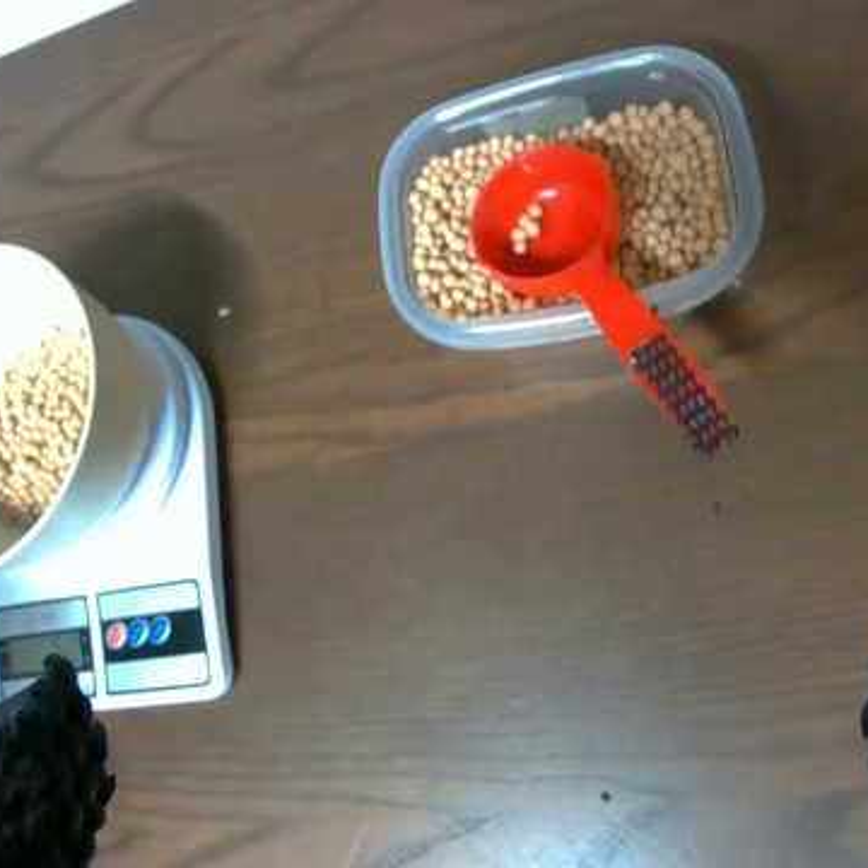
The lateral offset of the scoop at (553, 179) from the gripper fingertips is 4.1 centimeters right.
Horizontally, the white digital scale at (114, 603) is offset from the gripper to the left.
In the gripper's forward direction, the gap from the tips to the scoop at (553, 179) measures 29.3 centimeters.
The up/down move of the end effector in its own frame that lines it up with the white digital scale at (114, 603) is 19.0 centimeters down.
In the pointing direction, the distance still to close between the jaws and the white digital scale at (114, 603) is 27.2 centimeters.
